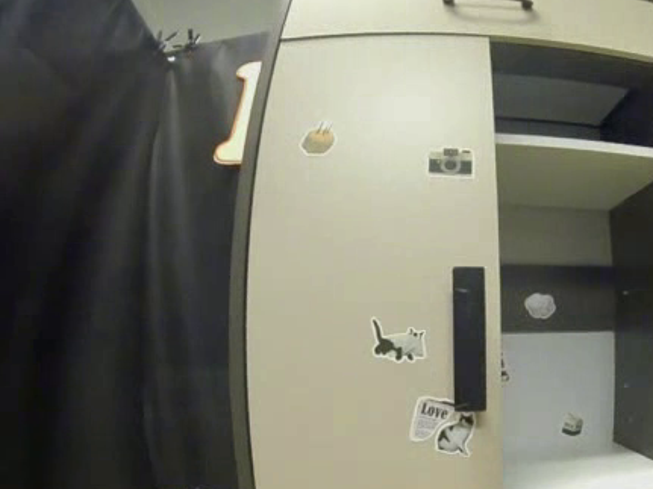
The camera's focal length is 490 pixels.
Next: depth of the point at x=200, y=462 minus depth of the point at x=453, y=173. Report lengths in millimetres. 424 millimetres
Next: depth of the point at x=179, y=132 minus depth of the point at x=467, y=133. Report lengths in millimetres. 604 millimetres
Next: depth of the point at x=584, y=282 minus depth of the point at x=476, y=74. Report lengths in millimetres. 204 millimetres
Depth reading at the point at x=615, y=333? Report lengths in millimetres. 660 millimetres
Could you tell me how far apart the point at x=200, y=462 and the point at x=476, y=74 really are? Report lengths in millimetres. 924 millimetres
